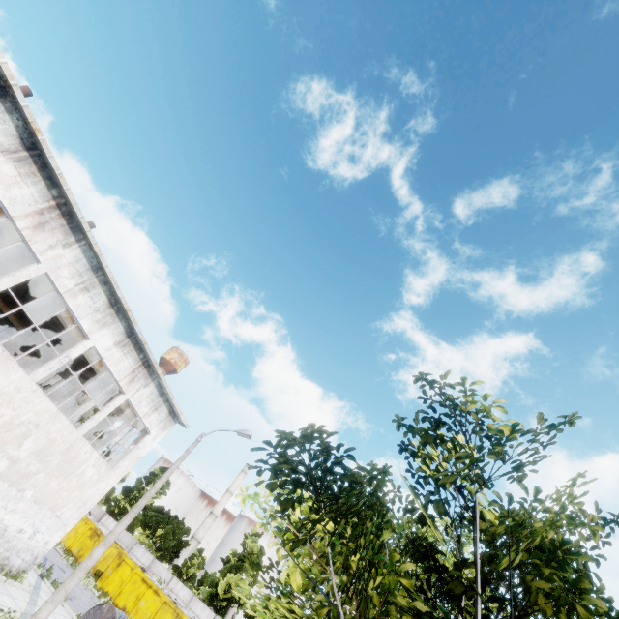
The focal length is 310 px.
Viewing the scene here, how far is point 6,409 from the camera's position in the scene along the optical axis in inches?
495

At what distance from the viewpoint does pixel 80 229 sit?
43.0 feet

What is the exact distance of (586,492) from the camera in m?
2.83

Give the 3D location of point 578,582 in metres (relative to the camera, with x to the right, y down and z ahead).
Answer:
(2.70, 2.74, 3.10)

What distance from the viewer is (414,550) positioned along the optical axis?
229 inches

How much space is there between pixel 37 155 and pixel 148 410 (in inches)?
554

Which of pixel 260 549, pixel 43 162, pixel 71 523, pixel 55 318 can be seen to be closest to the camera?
pixel 43 162

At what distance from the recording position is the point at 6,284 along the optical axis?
11.5 metres

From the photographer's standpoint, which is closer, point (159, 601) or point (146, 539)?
point (159, 601)

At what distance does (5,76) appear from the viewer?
32.3 ft

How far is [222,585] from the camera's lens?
3120 centimetres

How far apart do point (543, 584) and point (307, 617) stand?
8.47ft

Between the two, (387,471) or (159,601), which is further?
(159,601)

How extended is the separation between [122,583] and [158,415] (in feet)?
58.4

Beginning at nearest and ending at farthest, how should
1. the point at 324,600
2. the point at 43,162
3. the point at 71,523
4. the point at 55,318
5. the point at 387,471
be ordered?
the point at 387,471, the point at 324,600, the point at 43,162, the point at 71,523, the point at 55,318

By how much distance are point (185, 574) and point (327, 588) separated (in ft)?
161

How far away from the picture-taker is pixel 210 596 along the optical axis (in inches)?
1221

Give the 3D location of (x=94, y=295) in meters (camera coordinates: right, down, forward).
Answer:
(-9.98, -0.65, 14.35)

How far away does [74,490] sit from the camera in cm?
1616

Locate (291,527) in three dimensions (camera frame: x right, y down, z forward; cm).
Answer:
(-23, 281, 399)

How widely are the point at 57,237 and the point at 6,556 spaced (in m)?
14.7

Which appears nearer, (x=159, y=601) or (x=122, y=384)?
(x=122, y=384)

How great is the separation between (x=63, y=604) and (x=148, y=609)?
419 inches
